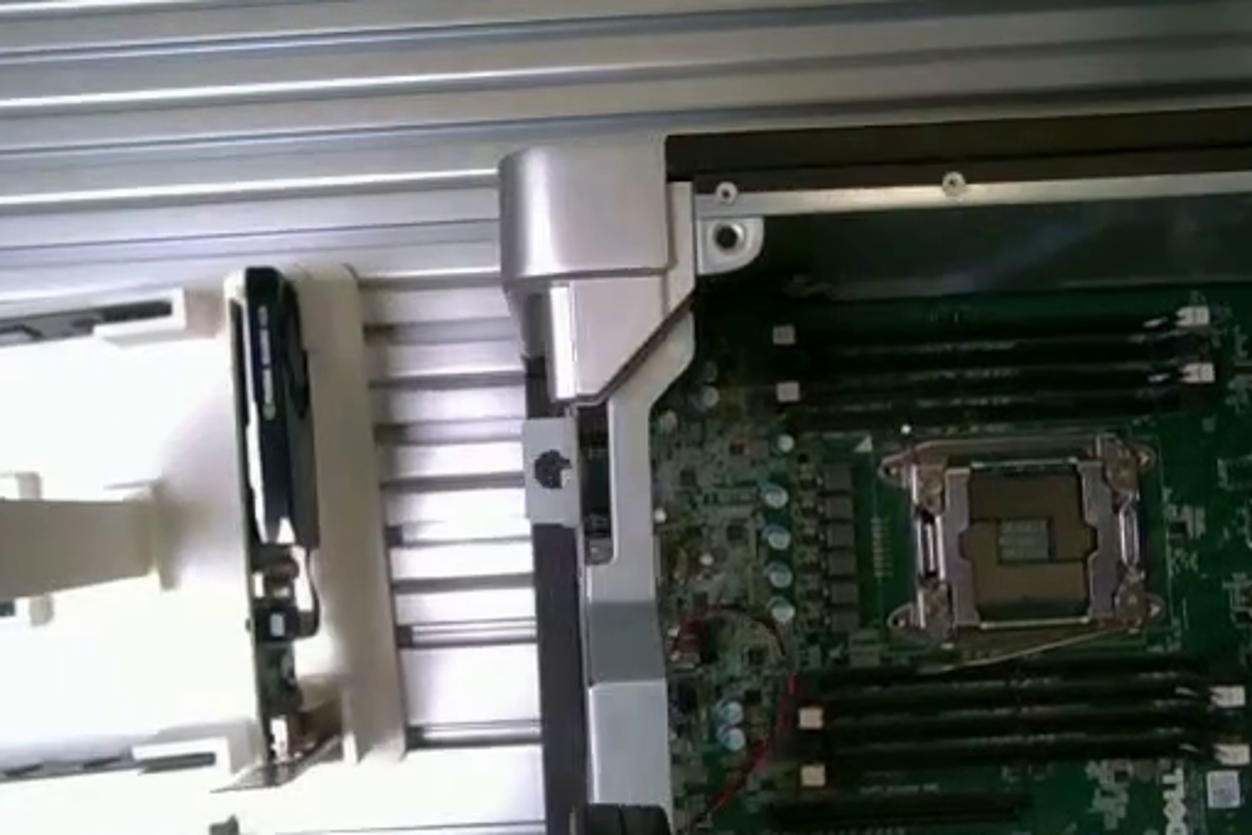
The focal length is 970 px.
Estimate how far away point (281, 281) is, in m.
0.313
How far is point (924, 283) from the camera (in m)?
0.349
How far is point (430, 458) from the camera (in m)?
0.382
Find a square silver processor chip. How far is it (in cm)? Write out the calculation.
Location: (1027, 521)
Edge pixels: (915, 541), (1138, 530)
Apparent size = sqrt((1138 - 915)^2 + (541 - 530)^2) = 223 px
Actual size ≈ 8.2 cm
Depth = focal length * actual size / apparent size = 970 * 8.2 / 223 = 35.7 cm
